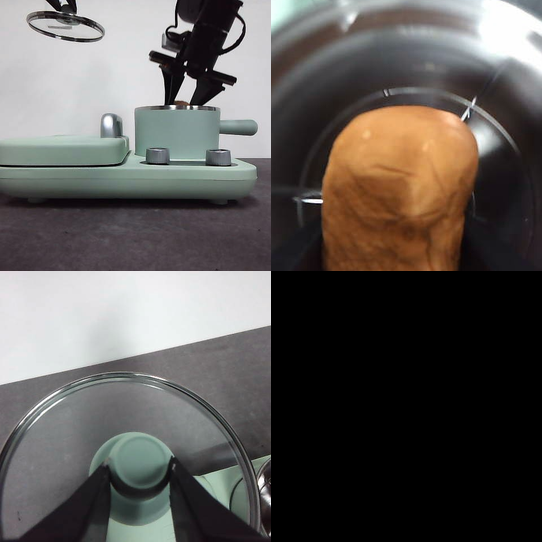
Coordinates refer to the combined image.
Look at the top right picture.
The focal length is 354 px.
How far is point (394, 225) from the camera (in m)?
0.090
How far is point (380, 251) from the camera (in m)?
0.092
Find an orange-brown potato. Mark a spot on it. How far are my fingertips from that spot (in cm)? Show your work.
Where the fingertips would meet: pixel (392, 223), depth ≈ 12.3 cm
Orange-brown potato: pixel (398, 211), depth ≈ 9.0 cm
Ahead = object depth − fingertip depth = 9.0 − 12.3 = -3.3 cm
Right of the fingertips ≈ 0.1 cm
Down from the fingertips ≈ -1.1 cm
Distance = √(ahead² + right² + down²) = √((-3.3)² + 0.1² + (-1.1)²) = 3.5 cm
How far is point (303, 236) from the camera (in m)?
0.102
